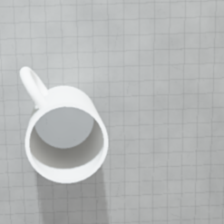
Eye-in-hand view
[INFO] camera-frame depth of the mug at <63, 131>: 506 millimetres
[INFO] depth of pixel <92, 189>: 526 millimetres
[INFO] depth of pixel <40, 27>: 487 millimetres
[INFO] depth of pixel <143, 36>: 503 millimetres
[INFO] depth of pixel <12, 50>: 488 millimetres
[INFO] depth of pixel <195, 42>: 511 millimetres
